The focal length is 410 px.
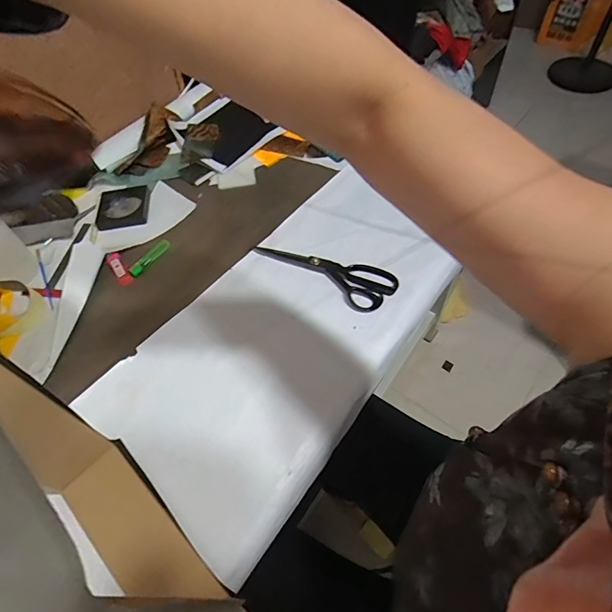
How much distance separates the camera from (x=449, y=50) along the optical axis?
1.389 m

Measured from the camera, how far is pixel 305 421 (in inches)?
20.95

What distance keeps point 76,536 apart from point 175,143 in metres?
0.715

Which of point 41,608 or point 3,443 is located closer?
point 41,608

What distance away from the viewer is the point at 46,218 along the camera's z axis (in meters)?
0.772

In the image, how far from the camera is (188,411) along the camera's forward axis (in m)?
0.548

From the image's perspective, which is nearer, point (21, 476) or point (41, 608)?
point (41, 608)

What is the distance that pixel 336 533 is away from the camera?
972mm

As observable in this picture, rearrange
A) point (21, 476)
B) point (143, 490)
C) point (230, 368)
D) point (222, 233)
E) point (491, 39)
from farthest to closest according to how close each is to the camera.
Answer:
point (491, 39) → point (222, 233) → point (230, 368) → point (143, 490) → point (21, 476)

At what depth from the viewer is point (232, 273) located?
0.677m

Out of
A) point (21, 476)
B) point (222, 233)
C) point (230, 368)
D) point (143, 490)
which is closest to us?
point (21, 476)

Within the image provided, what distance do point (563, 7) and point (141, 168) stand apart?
2276 mm

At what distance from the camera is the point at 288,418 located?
53.3 centimetres

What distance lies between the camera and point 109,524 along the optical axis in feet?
1.532

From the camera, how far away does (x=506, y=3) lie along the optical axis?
1.330m

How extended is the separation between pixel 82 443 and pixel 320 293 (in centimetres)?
36.6

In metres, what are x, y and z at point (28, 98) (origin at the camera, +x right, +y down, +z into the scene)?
(-0.200, -0.150, 0.296)

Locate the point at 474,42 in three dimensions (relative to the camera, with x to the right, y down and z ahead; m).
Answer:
(0.585, -0.912, 1.420)

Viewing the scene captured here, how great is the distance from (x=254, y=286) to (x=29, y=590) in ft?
1.644

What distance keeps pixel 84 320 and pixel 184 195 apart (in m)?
0.305

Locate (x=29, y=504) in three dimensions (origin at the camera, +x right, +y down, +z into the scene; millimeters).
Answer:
(-137, 98, 202)

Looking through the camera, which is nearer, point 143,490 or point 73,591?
point 73,591

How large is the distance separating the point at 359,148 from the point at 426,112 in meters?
0.050
